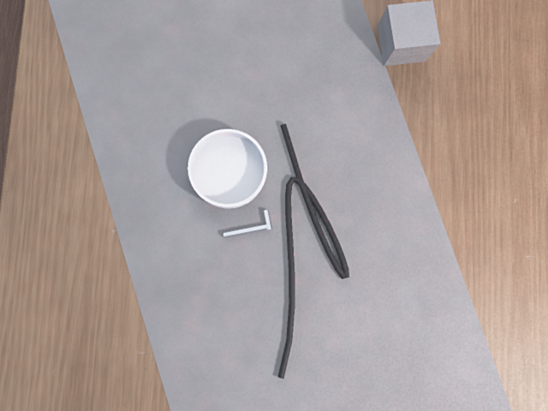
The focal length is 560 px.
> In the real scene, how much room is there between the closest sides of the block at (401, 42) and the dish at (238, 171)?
14.7 centimetres
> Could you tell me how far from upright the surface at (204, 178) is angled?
90 deg
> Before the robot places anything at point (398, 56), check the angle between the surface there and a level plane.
90 deg
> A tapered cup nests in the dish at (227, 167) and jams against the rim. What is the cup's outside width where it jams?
6.7 centimetres
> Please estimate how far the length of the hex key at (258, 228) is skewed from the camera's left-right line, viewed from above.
11 deg
